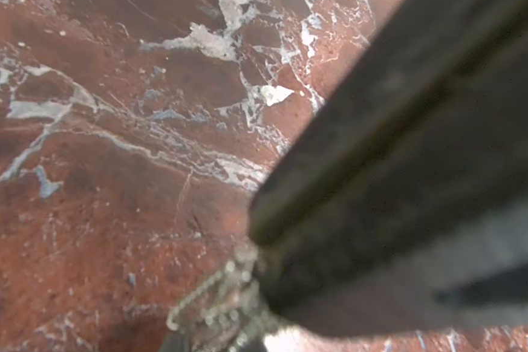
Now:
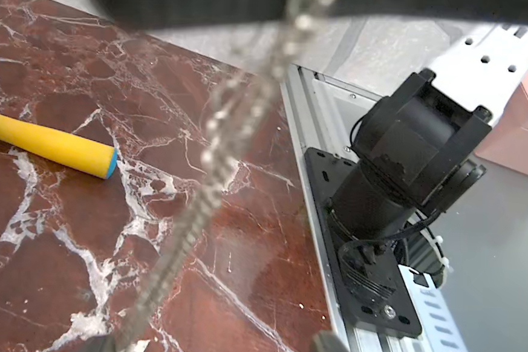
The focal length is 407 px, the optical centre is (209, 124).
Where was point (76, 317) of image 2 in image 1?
[197, 28]
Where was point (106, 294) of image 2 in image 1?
[238, 22]
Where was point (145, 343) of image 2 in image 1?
[287, 91]
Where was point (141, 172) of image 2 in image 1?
out of view
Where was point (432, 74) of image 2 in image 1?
out of view
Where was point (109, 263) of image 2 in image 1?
out of view
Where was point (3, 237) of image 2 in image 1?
out of view
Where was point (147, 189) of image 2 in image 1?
out of view
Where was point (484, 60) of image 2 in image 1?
out of view
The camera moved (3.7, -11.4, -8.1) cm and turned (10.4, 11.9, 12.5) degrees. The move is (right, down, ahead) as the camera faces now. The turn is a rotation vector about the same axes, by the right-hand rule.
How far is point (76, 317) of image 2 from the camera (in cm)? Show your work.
Same point in image 1: (197, 28)
Lens distortion: small, but non-square pixels can throw off triangulation
Depth by eye ≈ 25.3 cm
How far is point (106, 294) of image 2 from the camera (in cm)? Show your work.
Same point in image 1: (238, 22)
Lens distortion: small, but non-square pixels can throw off triangulation
Depth by eye ≈ 27.1 cm
